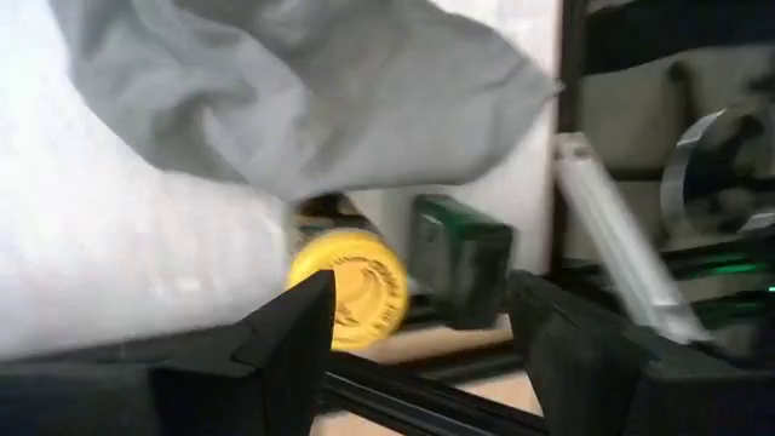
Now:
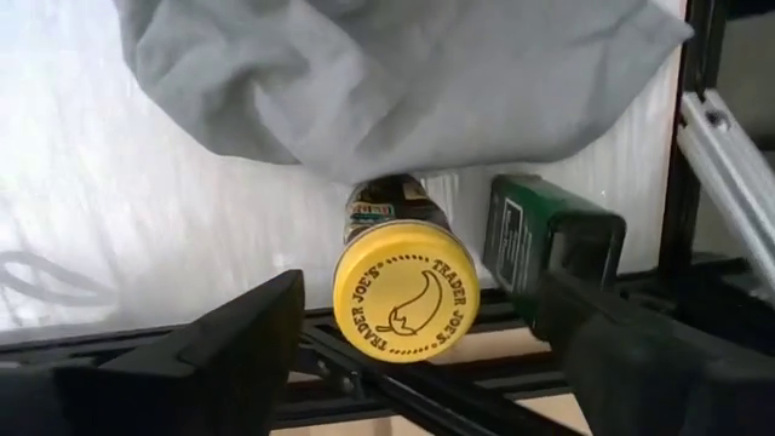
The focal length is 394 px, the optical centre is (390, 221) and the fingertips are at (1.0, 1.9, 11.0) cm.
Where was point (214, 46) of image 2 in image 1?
[168, 71]
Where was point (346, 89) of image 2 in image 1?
[292, 117]
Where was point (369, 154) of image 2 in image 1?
[311, 174]
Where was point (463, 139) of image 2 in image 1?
[392, 164]
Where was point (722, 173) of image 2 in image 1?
[587, 196]
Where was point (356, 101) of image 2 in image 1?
[301, 128]
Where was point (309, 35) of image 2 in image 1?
[258, 69]
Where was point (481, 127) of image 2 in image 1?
[406, 154]
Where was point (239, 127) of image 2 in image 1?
[185, 145]
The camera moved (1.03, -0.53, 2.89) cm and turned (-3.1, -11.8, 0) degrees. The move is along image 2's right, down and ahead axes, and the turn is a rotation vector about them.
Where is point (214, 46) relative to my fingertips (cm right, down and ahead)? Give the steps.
Match in image 1: (168, 71)
Lens distortion: small
Corrected for the turn = (168, 71) rotated by (3.1, 11.8, 0) degrees = (262, 60)
Shift in x = 262 - 214 = 48 px
Pixels from centre = 262 - 390 = -128 px
Depth = (focal length * move right - pixels from centre * move ahead) / shift = (394 * 1.03 - (-128) * 2.89) / 48 = (405.82 - (-369.92)) / 48 = 775.74 / 48 = 16.2 cm
Right of the camera = (x - centre x) * depth / focal length = (214 - 390) * 16.2 / 394 = -7.2 cm
Down from the camera = (y - centre y) * depth / focal length = (46 - 221) * 16.2 / 394 = -7.2 cm
Offset = (right, down, depth) - fingertips = (-7.2, -7.2, 16.2) - (1.0, 1.9, 11.0) = (-8.2, -9.1, 5.2) cm
Would closing now pinch that exact spot? no
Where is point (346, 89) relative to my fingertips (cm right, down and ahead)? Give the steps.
Match in image 1: (292, 117)
Lens distortion: small
Corrected for the turn = (292, 117) rotated by (3.1, 11.8, 0) degrees = (374, 97)
Shift in x = 374 - 346 = 28 px
Pixels from centre = 374 - 390 = -16 px
Depth = (focal length * move right - pixels from centre * move ahead) / shift = (394 * 1.03 - (-16) * 2.89) / 28 = (405.82 - (-46.24)) / 28 = 452.06 / 28 = 16.1 cm
Right of the camera = (x - centre x) * depth / focal length = (346 - 390) * 16.1 / 394 = -1.8 cm
Down from the camera = (y - centre y) * depth / focal length = (89 - 221) * 16.1 / 394 = -5.4 cm
Offset = (right, down, depth) - fingertips = (-1.8, -5.4, 16.1) - (1.0, 1.9, 11.0) = (-2.8, -7.3, 5.1) cm
Would closing now pinch that exact spot? no
